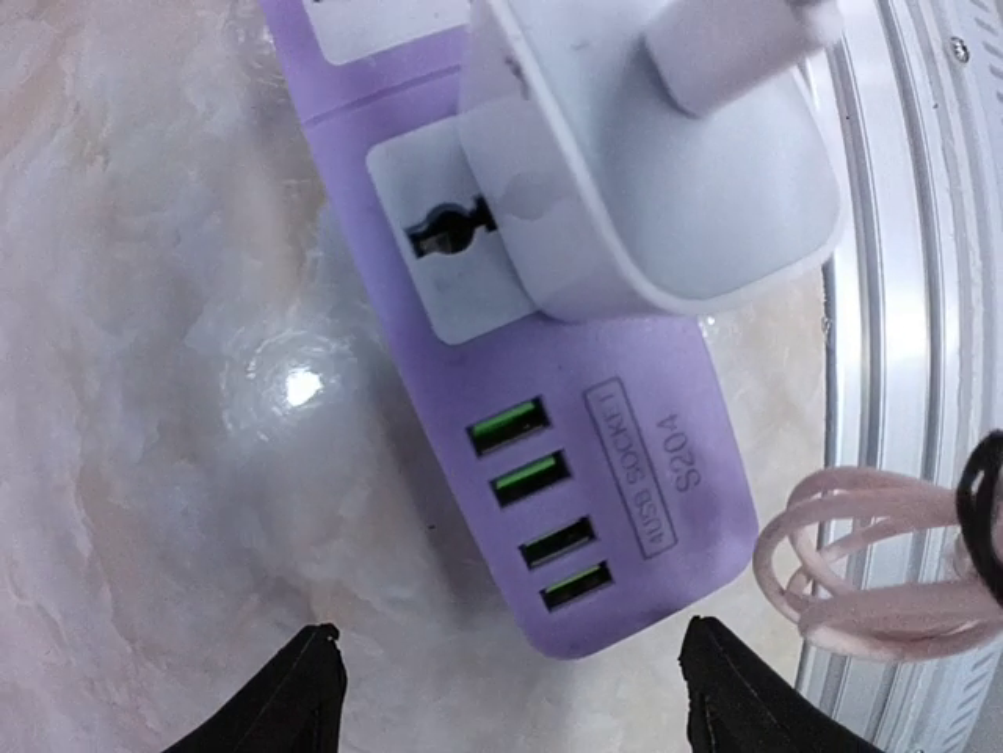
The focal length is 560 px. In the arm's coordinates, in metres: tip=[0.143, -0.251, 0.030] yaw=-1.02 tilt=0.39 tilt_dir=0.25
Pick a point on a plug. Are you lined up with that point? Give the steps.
Plug: at (635, 207)
Going straight down, the gripper lands at: (495, 591)
Error right in the picture ~ 0.006 m
Error up in the picture ~ 0.068 m
Picture right, in the arm's axes = (cos(yaw), sin(yaw)) = (cos(-1.02), sin(-1.02)) = (0.523, -0.852)
Picture up, in the arm's axes = (-sin(yaw), cos(yaw)) = (0.852, 0.523)
Move = error right * picture right + error up * picture up = 0.006 * (0.523, -0.852) + 0.068 * (0.852, 0.523) = (0.061, 0.030) m
New position = tip + move = (0.143, -0.251) + (0.061, 0.030) = (0.204, -0.221) m
Length of the move = sqrt(0.061**2 + 0.030**2) = 0.068 m
Lined up (within 0.02 m)? 0.068 >= 0.02, so no
